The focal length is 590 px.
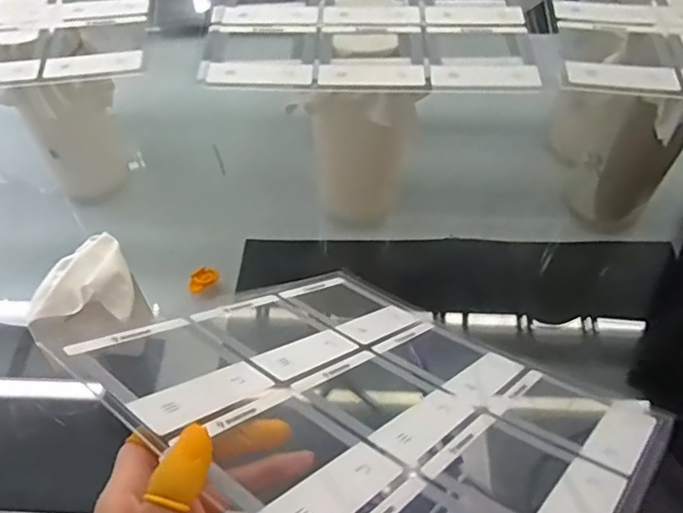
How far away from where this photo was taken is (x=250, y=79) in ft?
1.68

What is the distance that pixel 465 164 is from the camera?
2.400ft

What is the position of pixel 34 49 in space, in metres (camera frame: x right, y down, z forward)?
(-0.294, -0.193, 0.573)

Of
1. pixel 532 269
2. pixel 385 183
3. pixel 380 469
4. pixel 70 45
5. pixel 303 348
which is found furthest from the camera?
pixel 532 269

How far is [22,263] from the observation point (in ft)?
4.60

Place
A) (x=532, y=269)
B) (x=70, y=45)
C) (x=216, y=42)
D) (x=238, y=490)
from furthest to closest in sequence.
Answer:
(x=532, y=269)
(x=70, y=45)
(x=216, y=42)
(x=238, y=490)

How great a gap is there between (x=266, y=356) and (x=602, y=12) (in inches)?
18.19

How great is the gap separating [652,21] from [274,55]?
34.4cm

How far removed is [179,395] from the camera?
0.30m

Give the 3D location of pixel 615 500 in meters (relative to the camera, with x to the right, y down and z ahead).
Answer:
(0.147, 0.132, 0.309)

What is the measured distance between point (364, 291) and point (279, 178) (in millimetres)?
394

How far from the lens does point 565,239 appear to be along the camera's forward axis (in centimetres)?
73.6

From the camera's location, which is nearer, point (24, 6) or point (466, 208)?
point (24, 6)

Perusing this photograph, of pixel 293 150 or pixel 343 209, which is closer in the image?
pixel 343 209

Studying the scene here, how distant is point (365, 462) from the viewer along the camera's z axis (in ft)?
0.97

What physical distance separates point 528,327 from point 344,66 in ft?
1.79

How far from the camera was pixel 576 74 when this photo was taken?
0.52m

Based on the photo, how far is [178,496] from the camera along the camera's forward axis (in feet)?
0.76

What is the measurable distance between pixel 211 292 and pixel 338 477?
395 millimetres

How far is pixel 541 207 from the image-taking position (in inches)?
29.18

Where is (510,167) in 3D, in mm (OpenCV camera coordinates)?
(201, -102, 741)

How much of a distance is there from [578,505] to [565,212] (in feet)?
1.64
